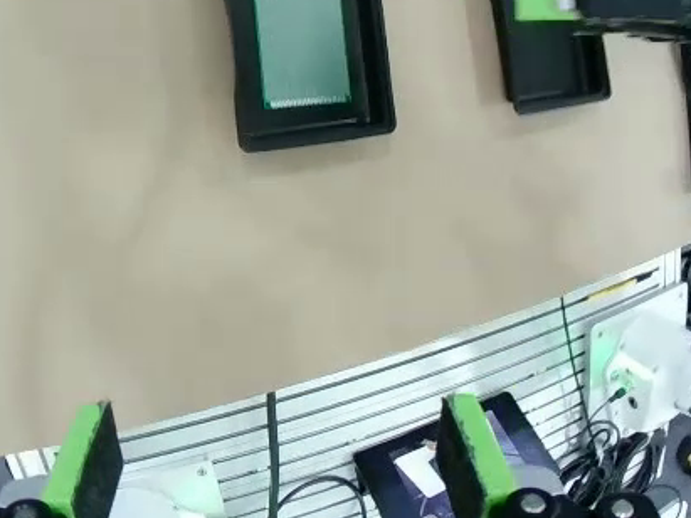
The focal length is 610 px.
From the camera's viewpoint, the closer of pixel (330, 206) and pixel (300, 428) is pixel (330, 206).
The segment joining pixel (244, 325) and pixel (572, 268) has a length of 38 centimetres.
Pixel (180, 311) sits 51 centimetres from the camera.
